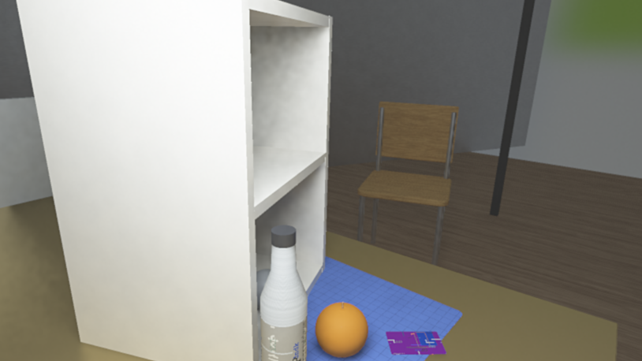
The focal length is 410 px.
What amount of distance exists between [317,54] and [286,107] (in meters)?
0.113

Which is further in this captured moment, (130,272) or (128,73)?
(130,272)

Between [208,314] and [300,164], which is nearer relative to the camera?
[208,314]

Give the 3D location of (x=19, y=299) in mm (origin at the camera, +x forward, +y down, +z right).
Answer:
(745, 212, -538)

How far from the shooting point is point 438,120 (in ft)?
7.160

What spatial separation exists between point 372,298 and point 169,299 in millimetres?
370

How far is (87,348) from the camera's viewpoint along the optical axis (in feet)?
2.052

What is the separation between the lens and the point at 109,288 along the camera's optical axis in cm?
58.7

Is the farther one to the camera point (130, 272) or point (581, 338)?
point (581, 338)

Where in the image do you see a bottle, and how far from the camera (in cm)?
(283, 314), 49.8 cm

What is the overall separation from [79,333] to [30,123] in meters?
0.801

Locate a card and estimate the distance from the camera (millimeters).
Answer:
(415, 343), 647 millimeters

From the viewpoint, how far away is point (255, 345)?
551 mm

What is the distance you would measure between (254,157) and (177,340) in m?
0.317

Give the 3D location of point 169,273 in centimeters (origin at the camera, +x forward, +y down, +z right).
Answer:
(54.6, 12.3, -20.0)

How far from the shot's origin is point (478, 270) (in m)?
2.203

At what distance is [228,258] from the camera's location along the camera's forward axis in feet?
1.675

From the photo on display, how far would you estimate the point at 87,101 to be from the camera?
50.6 centimetres

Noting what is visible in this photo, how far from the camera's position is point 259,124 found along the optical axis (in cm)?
80.2
